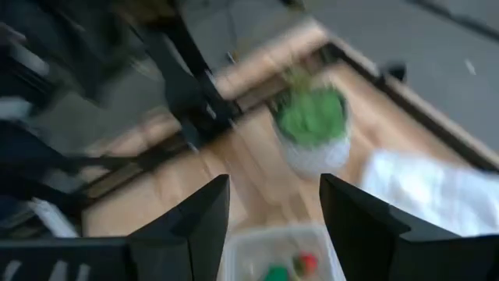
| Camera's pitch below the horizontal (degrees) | 54° |
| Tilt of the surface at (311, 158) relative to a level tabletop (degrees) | 88° |
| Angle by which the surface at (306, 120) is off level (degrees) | 22° |
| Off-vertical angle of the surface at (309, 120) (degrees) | 68° |
